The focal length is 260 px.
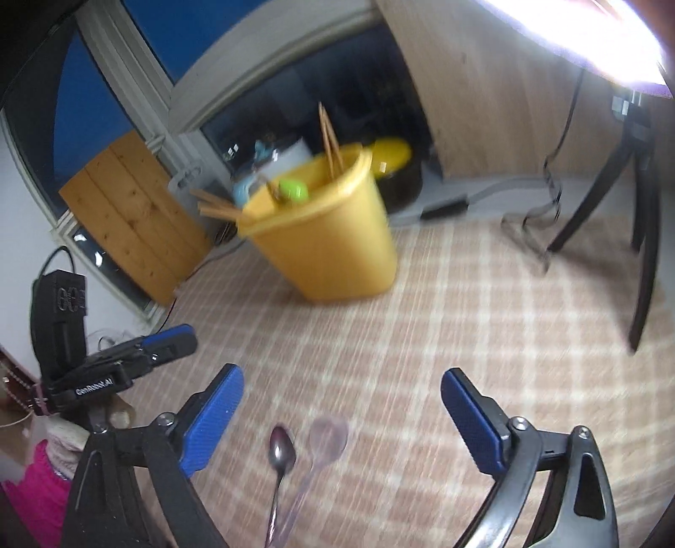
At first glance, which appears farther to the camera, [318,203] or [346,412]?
[346,412]

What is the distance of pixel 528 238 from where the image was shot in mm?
246

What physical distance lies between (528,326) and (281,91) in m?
0.638

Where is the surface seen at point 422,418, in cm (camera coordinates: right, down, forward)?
(6.7, 10.3, 18.8)

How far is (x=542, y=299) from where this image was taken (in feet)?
0.645

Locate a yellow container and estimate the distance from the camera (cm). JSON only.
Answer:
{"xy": [329, 249], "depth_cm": 23.6}

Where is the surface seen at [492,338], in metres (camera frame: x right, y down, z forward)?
(0.137, 0.041, 0.203)

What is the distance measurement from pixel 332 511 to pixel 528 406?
7.16 inches

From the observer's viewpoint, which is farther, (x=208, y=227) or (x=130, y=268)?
(x=208, y=227)

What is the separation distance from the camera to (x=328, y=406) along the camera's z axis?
9.12 inches

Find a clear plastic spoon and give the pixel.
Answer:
(327, 441)

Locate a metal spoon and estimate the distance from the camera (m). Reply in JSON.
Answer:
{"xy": [282, 453], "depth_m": 0.203}

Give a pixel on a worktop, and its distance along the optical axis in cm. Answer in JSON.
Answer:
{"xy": [443, 337], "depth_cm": 22.7}

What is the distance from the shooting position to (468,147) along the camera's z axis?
33.5cm

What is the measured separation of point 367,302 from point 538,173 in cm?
36.6

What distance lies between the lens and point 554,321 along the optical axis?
17.8cm

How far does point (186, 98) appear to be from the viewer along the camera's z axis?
435 mm

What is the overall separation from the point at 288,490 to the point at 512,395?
0.212 m

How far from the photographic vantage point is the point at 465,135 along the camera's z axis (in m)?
0.322

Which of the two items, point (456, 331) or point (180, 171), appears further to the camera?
point (180, 171)

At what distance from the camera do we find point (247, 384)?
0.293m
